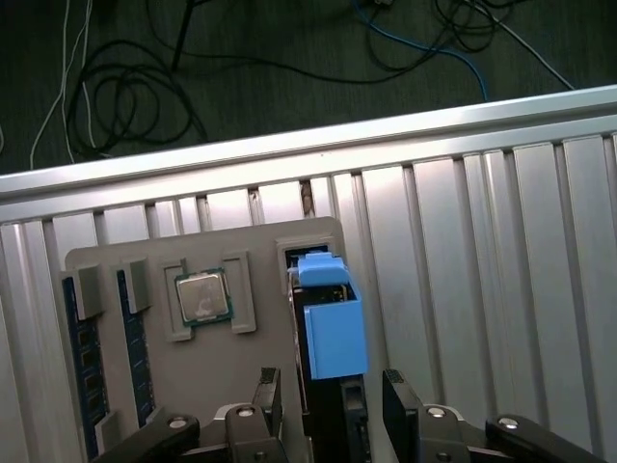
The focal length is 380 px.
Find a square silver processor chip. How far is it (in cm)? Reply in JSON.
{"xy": [202, 291], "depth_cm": 27.1}
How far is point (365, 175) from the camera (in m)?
0.292
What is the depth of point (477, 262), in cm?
29.6
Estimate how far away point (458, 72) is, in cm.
113.4
